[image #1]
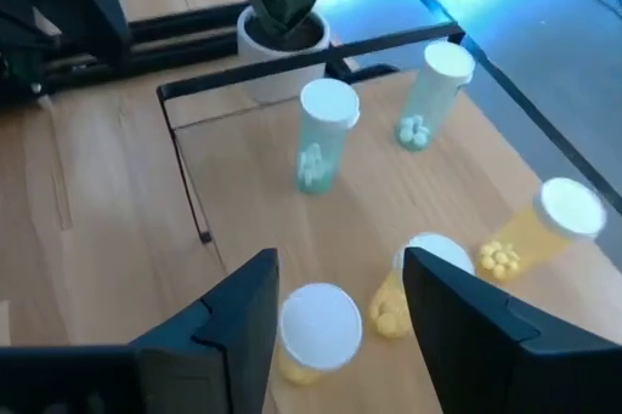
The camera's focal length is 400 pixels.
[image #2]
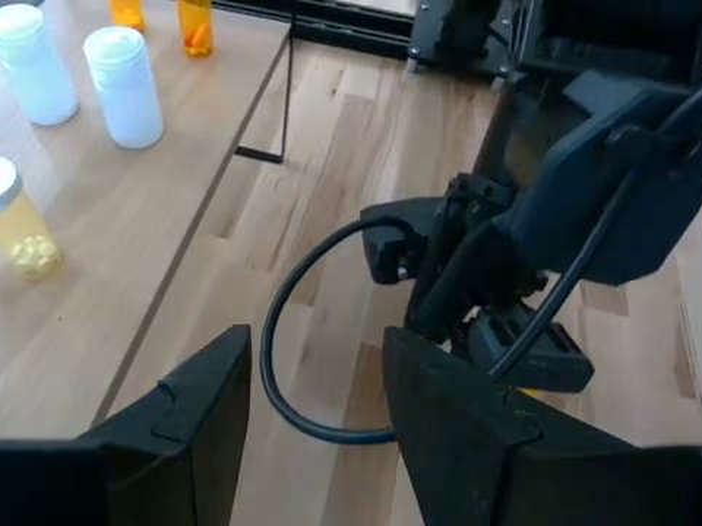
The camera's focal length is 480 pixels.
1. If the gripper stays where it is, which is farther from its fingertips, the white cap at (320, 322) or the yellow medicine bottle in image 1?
The yellow medicine bottle.
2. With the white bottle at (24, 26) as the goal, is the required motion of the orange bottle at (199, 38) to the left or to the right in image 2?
Left.
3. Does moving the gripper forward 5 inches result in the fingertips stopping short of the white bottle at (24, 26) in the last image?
Yes.
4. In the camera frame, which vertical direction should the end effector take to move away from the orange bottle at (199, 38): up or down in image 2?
Down.
